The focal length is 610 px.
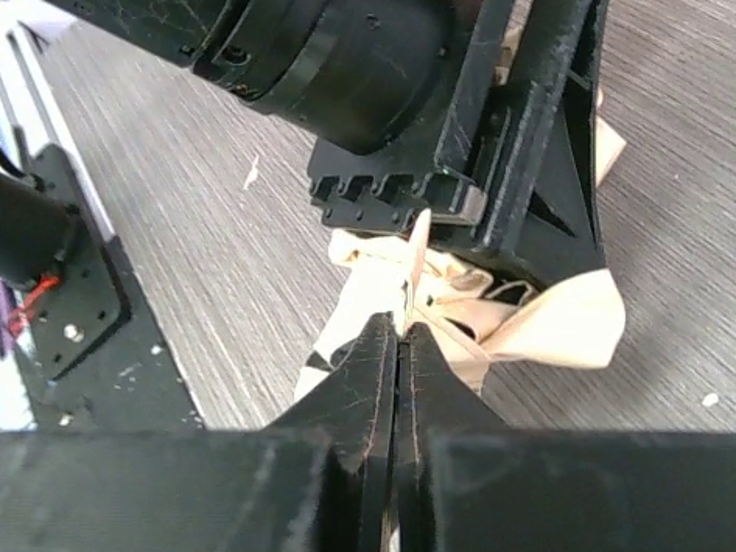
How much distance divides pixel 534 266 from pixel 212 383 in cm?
21.5

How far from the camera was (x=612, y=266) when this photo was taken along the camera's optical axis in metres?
0.253

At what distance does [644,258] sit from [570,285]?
3.31 inches

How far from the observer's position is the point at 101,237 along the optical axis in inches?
16.88

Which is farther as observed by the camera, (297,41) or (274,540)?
(297,41)

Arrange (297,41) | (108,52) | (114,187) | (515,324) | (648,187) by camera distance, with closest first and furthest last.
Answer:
1. (297,41)
2. (515,324)
3. (648,187)
4. (114,187)
5. (108,52)

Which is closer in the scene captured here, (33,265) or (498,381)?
(498,381)

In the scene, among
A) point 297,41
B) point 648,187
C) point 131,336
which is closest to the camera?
point 297,41

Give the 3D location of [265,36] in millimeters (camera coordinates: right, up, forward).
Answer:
(-24, 57, 145)

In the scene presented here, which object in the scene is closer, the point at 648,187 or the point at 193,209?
the point at 648,187

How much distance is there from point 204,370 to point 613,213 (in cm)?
22.8

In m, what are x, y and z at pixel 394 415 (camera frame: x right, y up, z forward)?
(0.004, -0.020, 0.090)

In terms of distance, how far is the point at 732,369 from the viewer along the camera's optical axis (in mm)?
218

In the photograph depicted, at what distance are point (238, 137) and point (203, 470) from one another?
15.15 inches

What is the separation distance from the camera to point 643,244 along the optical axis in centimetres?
24.9

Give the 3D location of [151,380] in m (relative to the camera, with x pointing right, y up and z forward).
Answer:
(-0.123, -0.059, 0.358)

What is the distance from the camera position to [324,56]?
0.496 ft

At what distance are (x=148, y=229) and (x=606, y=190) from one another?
28.8 cm

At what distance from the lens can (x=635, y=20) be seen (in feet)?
0.946

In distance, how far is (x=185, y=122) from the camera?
0.430 metres

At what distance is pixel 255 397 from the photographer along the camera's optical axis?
319mm

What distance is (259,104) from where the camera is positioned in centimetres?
16.4

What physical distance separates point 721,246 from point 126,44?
1.538ft
